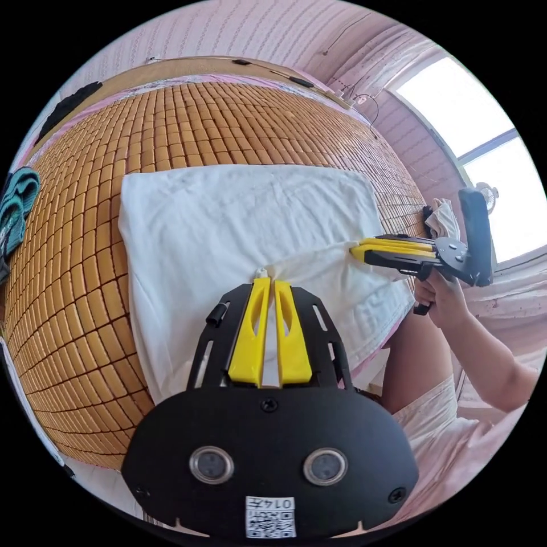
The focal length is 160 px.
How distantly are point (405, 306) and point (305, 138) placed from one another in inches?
17.63

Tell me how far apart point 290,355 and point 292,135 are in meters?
0.39

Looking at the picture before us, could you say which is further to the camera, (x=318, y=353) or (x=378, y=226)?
(x=378, y=226)

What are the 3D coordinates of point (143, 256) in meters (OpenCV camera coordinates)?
(-0.126, -0.021, 0.121)

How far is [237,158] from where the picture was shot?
0.656 feet

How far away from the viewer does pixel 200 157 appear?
0.582 ft

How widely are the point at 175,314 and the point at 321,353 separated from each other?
0.431 ft

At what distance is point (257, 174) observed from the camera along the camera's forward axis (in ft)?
0.66

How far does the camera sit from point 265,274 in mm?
173

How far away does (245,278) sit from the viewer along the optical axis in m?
0.17

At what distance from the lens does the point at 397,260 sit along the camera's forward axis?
0.16 m

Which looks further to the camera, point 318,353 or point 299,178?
point 299,178

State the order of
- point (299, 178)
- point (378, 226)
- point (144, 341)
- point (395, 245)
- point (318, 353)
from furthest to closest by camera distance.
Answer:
point (378, 226)
point (299, 178)
point (395, 245)
point (144, 341)
point (318, 353)

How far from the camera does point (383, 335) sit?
233mm

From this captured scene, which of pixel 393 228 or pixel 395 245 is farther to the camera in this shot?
pixel 393 228

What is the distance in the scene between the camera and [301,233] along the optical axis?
0.21 metres

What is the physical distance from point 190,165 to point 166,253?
136 mm

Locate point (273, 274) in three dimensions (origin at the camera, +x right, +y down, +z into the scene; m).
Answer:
(-0.002, -0.005, 0.176)

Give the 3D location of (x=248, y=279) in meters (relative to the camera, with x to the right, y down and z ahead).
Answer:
(-0.030, 0.000, 0.169)

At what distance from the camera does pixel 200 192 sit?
0.546ft

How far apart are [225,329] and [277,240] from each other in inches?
5.40

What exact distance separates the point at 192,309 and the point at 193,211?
0.358ft

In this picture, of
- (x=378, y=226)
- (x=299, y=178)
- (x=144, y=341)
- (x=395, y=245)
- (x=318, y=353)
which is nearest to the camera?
(x=318, y=353)
